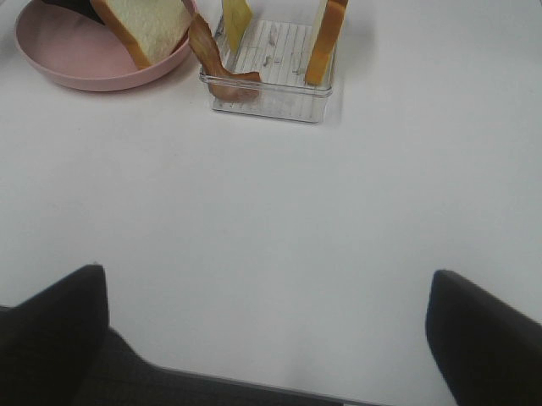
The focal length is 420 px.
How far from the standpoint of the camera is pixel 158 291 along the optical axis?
339 mm

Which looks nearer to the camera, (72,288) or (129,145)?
(72,288)

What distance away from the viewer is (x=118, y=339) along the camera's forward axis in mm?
318

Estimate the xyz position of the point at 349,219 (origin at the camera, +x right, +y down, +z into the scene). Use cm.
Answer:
(7.0, 2.8, 38.0)

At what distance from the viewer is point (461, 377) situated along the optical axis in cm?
10.4

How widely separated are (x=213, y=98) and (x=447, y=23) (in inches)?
13.01

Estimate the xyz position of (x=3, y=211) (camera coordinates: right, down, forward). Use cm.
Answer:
(-23.7, 2.0, 37.8)

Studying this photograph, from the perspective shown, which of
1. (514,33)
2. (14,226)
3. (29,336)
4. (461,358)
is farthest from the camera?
(514,33)

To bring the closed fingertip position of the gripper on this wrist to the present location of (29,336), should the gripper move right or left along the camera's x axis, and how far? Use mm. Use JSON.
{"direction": "left", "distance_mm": 47}

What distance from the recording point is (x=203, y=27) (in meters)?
0.415

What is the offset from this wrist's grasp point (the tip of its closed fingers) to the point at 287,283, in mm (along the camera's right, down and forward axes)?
(13, 47, 224)

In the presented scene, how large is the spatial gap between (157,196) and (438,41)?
391mm

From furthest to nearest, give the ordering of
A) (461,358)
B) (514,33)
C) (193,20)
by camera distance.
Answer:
(514,33) > (193,20) > (461,358)

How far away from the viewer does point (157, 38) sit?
0.480 metres

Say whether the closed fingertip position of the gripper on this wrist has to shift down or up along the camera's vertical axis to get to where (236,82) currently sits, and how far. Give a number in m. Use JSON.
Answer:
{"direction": "up", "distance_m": 0.133}

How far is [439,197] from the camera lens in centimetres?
39.7

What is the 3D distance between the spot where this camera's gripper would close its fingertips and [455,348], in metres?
0.049

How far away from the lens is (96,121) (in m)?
0.441

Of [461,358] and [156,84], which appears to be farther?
[156,84]

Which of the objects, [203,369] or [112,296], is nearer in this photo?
[203,369]

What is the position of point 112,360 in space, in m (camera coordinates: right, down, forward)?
(-0.115, 0.125, 0.309)

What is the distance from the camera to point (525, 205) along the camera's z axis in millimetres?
394

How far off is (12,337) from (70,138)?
38.9 centimetres

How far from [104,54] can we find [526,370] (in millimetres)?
515

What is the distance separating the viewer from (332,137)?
0.436 metres

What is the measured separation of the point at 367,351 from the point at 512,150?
0.855 ft

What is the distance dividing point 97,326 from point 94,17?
45.4cm
